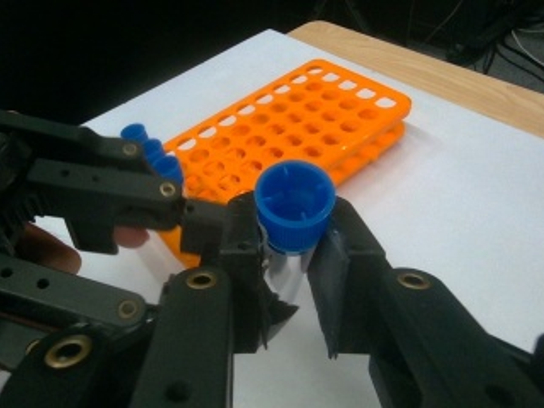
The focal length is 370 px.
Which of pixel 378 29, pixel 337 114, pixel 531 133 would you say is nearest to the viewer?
pixel 337 114

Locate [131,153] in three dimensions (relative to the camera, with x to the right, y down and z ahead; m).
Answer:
(-0.053, -0.019, 0.135)

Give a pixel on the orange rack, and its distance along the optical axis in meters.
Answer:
(315, 128), 0.325 meters

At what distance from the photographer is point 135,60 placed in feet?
3.242

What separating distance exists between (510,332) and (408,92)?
0.267 metres

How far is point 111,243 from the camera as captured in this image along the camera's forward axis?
0.165m

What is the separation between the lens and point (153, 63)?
3.449 feet

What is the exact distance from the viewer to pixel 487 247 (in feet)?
0.924

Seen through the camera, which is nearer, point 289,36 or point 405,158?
point 405,158

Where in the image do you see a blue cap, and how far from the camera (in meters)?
[293,199], 0.094 meters

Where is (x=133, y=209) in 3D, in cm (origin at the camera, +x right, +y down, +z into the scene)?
(-5.1, 0.2, 13.4)

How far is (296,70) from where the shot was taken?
0.383 m

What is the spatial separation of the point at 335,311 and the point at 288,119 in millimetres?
276

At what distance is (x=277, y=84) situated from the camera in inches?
14.61

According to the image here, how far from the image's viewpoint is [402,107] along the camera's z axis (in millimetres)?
325

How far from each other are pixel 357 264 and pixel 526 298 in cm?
24.0

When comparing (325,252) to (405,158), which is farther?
(405,158)

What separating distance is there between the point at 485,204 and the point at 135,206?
0.925ft

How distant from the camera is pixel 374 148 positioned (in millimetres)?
335
